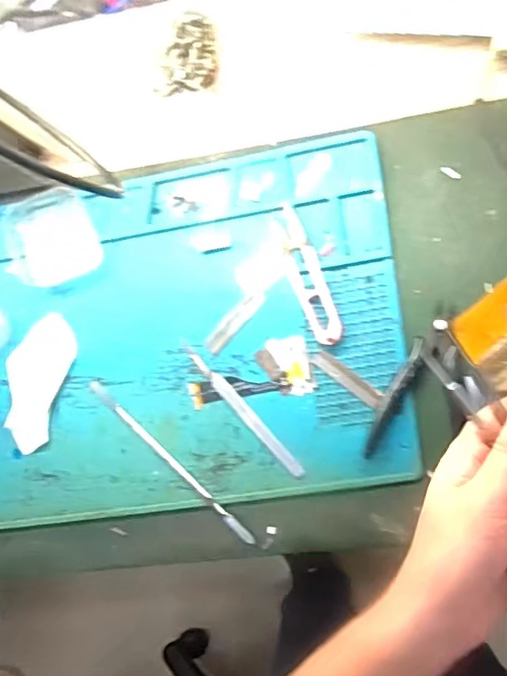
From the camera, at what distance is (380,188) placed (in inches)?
15.50

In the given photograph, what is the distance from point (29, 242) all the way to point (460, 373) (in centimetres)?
33.3

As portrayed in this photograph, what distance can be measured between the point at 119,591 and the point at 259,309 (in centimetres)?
114.9

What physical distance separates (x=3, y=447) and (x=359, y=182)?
0.341 metres

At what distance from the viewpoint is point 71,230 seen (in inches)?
18.04

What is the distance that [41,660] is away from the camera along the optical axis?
133.5 centimetres

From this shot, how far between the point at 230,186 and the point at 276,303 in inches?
3.56

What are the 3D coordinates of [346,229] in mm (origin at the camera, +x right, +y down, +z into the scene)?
(69, -76, 402)

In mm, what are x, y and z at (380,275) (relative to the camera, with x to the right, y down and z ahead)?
(92, -43, 393)

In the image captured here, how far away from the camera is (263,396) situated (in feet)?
1.363

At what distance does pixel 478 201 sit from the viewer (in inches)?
14.88

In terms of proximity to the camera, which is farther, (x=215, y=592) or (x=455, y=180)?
(x=215, y=592)

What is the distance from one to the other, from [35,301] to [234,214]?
16.5cm

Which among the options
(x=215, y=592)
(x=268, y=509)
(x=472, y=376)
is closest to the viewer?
(x=472, y=376)

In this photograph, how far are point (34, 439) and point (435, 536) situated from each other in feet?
1.086

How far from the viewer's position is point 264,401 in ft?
1.360

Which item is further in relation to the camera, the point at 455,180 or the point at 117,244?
the point at 117,244

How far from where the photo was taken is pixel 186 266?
0.436 metres

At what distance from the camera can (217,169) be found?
43.3 centimetres

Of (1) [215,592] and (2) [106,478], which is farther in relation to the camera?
(1) [215,592]

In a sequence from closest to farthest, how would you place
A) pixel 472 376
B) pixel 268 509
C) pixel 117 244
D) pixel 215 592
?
pixel 472 376, pixel 268 509, pixel 117 244, pixel 215 592

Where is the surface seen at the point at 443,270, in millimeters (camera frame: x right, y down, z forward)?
(134, -47, 380)

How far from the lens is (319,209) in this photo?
40.7cm
